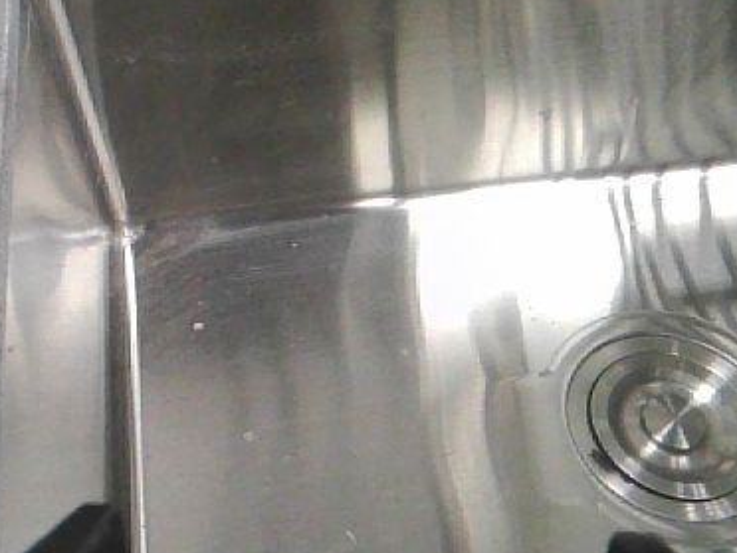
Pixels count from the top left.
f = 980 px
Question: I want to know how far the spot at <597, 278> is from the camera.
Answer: Close to 559 mm.

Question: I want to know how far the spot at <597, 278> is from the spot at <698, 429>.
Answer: Around 99 mm.

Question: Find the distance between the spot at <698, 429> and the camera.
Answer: Approximately 513 mm.

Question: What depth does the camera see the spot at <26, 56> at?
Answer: The camera is 365 mm from the spot at <26, 56>.

